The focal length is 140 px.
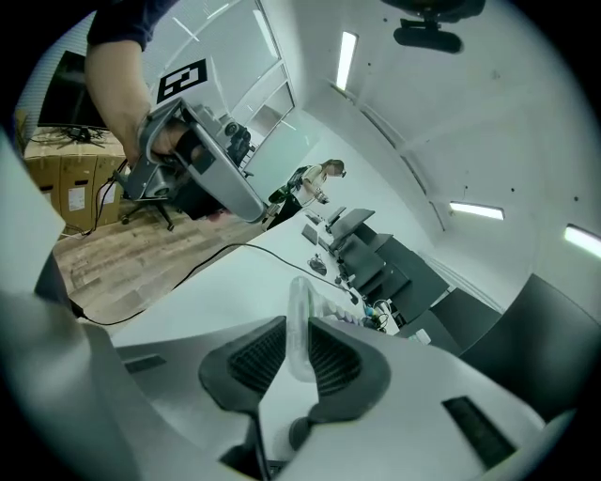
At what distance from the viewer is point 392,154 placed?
277.9 centimetres

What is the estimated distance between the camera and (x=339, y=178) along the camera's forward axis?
303.9 cm

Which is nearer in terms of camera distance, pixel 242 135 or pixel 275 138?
pixel 242 135

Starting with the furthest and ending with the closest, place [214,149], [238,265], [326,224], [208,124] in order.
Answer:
1. [326,224]
2. [238,265]
3. [208,124]
4. [214,149]

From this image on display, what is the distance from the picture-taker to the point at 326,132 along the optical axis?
2.76m

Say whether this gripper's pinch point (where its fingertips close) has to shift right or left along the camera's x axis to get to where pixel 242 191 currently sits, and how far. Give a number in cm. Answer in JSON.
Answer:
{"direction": "left", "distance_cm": 5.0}

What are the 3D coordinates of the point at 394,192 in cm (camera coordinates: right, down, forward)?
(238.2, -129.7, 302.5)

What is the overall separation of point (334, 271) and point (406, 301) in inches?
18.78

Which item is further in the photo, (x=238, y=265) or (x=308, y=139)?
(x=308, y=139)

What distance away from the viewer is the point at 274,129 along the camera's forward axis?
2.71m

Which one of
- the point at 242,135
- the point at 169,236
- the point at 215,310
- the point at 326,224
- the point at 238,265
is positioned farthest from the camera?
the point at 326,224

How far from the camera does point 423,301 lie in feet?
2.03

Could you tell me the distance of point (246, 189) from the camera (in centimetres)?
13.5

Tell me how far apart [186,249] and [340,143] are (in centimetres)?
353.6

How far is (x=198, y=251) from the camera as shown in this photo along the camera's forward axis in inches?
46.09

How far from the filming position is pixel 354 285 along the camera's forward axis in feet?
2.67

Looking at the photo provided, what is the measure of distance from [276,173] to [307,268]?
307.3 centimetres

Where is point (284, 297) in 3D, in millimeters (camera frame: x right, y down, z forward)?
(-39, 139, 358)

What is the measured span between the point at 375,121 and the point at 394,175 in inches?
56.15

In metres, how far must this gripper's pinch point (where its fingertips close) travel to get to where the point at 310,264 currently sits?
0.54

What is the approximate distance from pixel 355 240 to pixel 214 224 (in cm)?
164.3

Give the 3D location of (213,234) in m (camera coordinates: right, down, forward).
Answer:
(-0.983, -0.114, 1.495)

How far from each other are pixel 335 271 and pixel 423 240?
415.0 centimetres

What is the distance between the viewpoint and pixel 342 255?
4.158ft

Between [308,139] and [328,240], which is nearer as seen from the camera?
[328,240]

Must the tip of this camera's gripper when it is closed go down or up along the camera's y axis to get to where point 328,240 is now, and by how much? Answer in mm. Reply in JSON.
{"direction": "up", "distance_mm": 98}

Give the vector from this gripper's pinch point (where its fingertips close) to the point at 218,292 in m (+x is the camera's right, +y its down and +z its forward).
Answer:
(-0.145, 0.038, 0.134)
